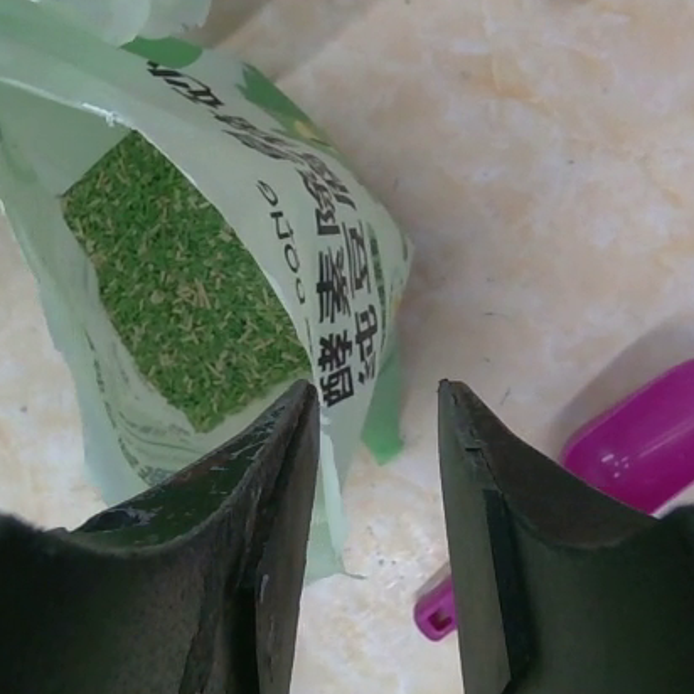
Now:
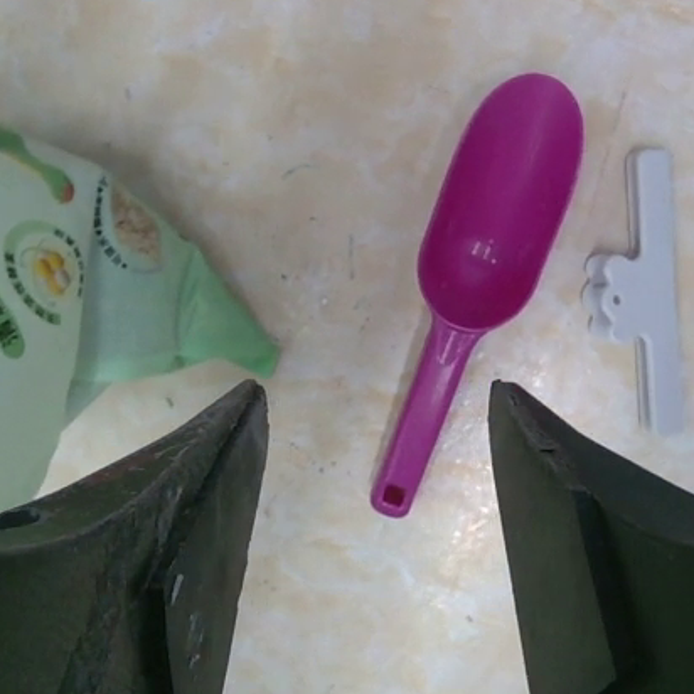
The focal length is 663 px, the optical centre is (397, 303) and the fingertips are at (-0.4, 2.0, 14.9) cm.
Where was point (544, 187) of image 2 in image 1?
[689, 445]
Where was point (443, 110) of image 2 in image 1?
[632, 334]
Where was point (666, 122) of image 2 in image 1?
out of view
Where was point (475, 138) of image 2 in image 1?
[665, 385]
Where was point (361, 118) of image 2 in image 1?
[566, 305]
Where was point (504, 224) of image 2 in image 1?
[643, 454]
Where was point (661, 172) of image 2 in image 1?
out of view
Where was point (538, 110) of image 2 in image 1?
out of view
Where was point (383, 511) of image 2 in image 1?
[420, 628]
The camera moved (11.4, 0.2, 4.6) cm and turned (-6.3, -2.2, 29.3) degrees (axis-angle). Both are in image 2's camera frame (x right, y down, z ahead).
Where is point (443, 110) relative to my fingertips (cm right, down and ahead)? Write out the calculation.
Same point in image 1: (632, 334)
Lens distortion: small
Without the rotation = (632, 334) rotated by (6.3, 2.2, -29.3) degrees = (629, 135)
Disparity in x = 629 - 443 = 186 px
Pixels from centre = 629 - 397 = 232 px
Depth = (focal length * move right - pixels from centre * move ahead) / disparity = (663 * 11.4 - 232 * 4.6) / 186 = (7558.2 - 1067.2) / 186 = 6491 / 186 = 34.9 cm
Right of the camera = (x - centre x) * depth / focal length = (443 - 397) * 34.9 / 663 = 2.4 cm
Down from the camera = (y - centre y) * depth / focal length = (110 - 303) * 34.9 / 663 = -10.2 cm
Offset = (right, down, depth) - fingertips = (2.4, -10.2, 34.9) - (-0.4, 2.0, 14.9) = (2.8, -12.2, 20.0) cm
Between the fingers? no
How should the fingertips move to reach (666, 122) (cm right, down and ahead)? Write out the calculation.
Same point in image 1: out of view, so can't triangulate
Estimated depth: about 34.3 cm
Right of the camera: about 14.0 cm
Down from the camera: about -9.5 cm
Offset = (right, down, depth) - fingertips = (14.0, -9.5, 34.3) - (-0.4, 2.0, 14.9) = (14.4, -11.5, 19.4) cm
Between the fingers? no
